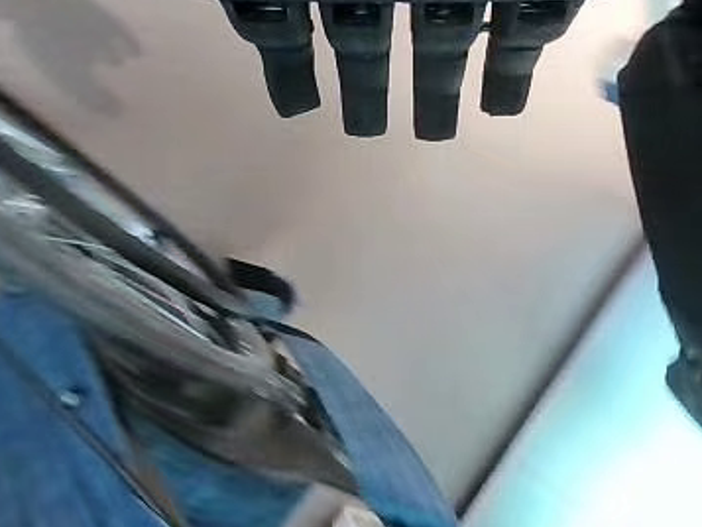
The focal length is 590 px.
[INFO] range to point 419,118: 16.7 cm.
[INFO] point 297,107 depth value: 15.6 cm.
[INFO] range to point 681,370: 8.2 cm.
